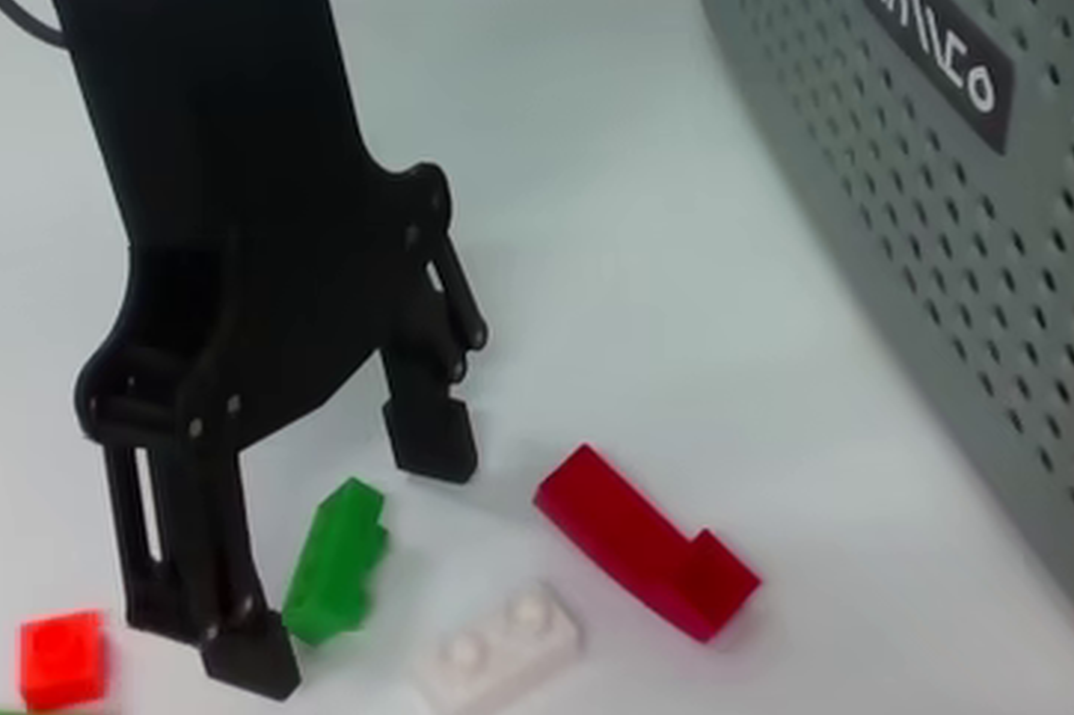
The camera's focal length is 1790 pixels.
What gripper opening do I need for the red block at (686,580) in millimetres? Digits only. 17
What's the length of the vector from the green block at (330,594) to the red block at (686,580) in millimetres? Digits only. 73
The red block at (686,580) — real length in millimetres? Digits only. 48
